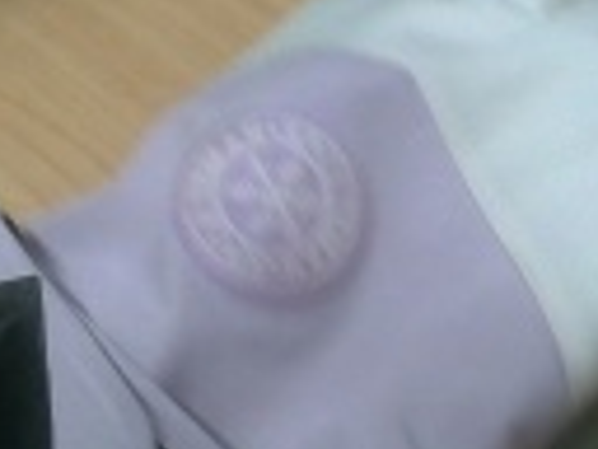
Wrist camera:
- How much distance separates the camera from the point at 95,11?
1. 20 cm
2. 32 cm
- 2.
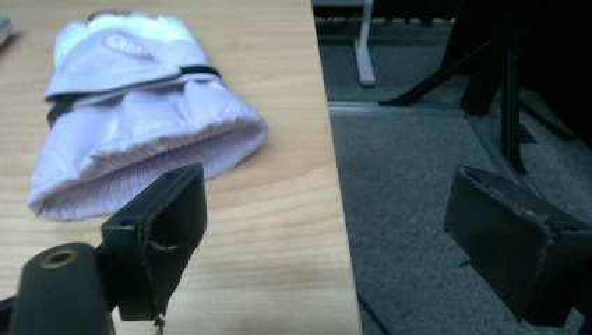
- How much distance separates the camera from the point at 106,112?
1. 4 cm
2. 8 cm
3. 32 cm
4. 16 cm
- 4.
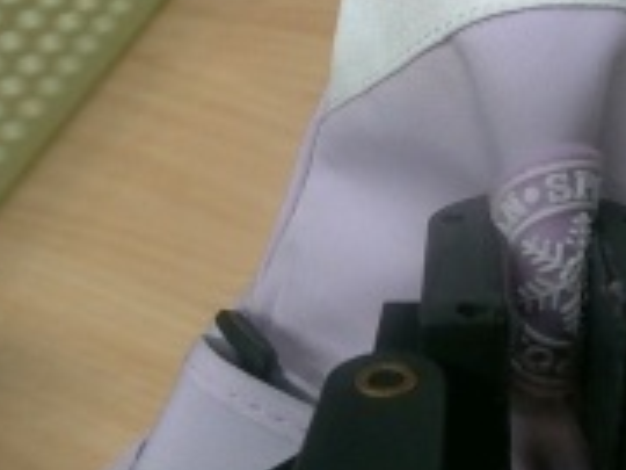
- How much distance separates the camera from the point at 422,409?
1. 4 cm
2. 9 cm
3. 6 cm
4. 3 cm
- 3.
